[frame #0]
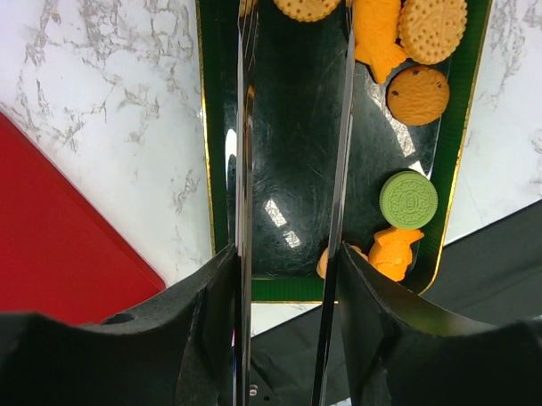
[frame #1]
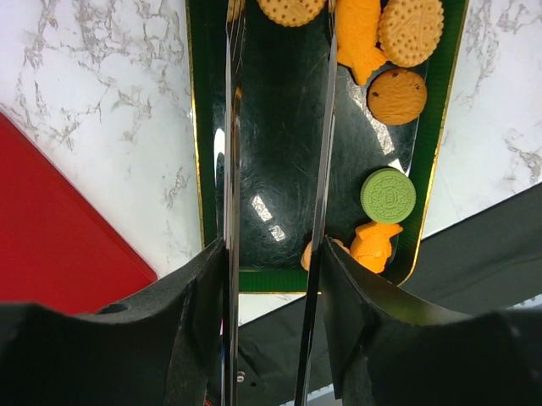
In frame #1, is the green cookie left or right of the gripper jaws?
right
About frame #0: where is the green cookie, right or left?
right
